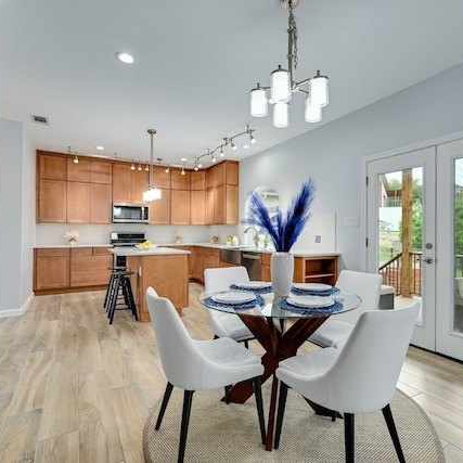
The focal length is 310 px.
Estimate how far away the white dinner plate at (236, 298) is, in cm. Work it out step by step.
Edges: (210, 297), (256, 297)
Actual span ≈ 27.7 cm
Apparent span = 256 - 210 = 46 px
Depth = focal length · actual span / apparent span = 310 · 27.7 / 46 = 186.7 cm
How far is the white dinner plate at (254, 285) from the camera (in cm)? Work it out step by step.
Edges: (232, 285), (271, 285)
Actual span ≈ 29.5 cm
Apparent span = 271 - 232 = 39 px
Depth = focal length · actual span / apparent span = 310 · 29.5 / 39 = 234.5 cm
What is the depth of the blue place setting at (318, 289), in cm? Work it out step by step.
Edges: (291, 287), (339, 290)
Actual span ≈ 33.8 cm
Apparent span = √((339 - 291)² + (290 - 287)²) = 48 px
Depth = focal length · actual span / apparent span = 310 · 33.8 / 48 = 218.3 cm
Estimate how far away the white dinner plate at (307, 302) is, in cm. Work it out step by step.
Edges: (286, 300), (334, 303)
Actual span ≈ 28.3 cm
Apparent span = √((334 - 286)² + (303 - 300)²) = 48 px
Depth = focal length · actual span / apparent span = 310 · 28.3 / 48 = 182.8 cm
